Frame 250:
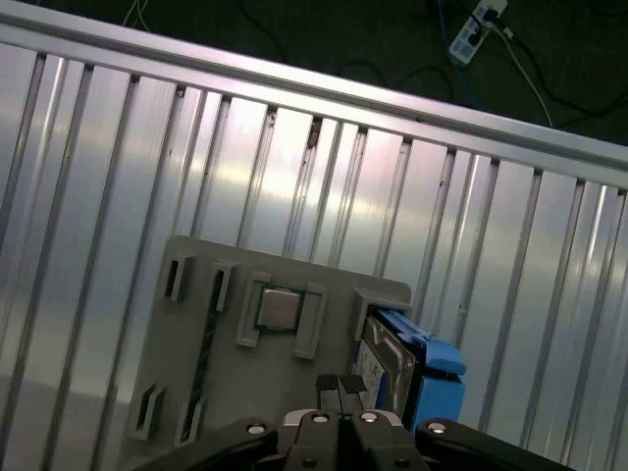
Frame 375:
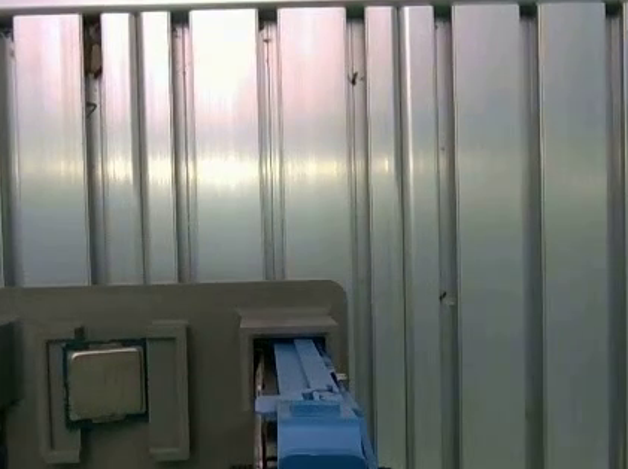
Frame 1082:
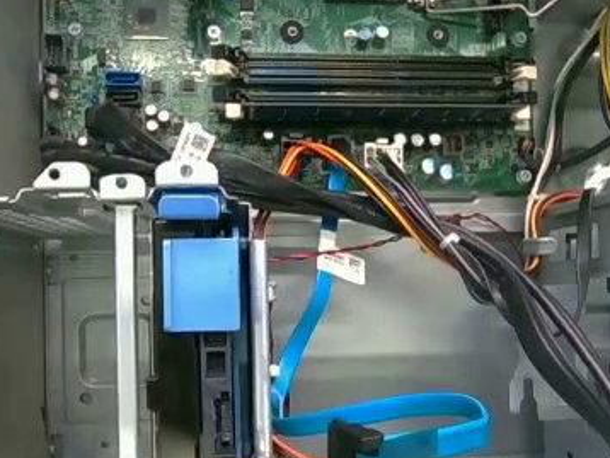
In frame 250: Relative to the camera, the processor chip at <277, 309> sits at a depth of 0.313 m.
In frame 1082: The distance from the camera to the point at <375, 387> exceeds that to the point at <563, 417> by 0.054 m.
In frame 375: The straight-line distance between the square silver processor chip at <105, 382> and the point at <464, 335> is 0.163 m.
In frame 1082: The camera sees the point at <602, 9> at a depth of 0.355 m.
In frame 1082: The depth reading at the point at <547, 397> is 0.299 m.
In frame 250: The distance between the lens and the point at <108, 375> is 0.326 m.
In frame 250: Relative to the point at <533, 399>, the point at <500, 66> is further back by 0.844 m.
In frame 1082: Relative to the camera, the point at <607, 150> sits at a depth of 0.364 m.
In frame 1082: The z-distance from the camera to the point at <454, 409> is 0.217 m.
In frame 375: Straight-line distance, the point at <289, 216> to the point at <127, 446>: 0.126 m.
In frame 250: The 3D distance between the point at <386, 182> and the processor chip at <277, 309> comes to 0.142 m.
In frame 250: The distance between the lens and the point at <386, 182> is 0.334 m.
